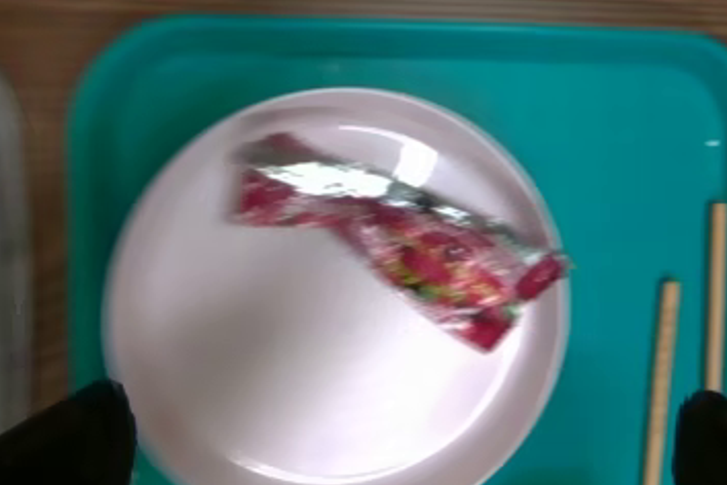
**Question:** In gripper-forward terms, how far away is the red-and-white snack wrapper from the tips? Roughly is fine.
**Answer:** about 15 centimetres

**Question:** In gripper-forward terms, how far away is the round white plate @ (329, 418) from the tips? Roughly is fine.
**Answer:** about 15 centimetres

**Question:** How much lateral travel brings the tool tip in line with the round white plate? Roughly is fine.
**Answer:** left by 3 centimetres

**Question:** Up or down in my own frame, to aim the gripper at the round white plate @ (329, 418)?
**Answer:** down

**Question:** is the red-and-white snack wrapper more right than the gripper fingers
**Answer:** yes

